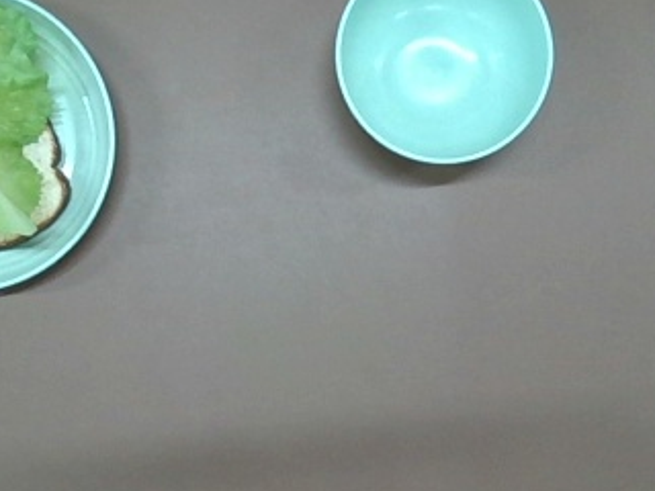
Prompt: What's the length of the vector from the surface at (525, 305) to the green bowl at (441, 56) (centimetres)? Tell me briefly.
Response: 17.9 cm or so.

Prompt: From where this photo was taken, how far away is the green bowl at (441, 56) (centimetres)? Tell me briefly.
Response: 54.3 cm or so.

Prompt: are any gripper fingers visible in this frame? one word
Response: no

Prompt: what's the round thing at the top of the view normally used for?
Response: holding food or liquids

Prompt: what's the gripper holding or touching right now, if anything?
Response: nothing visible

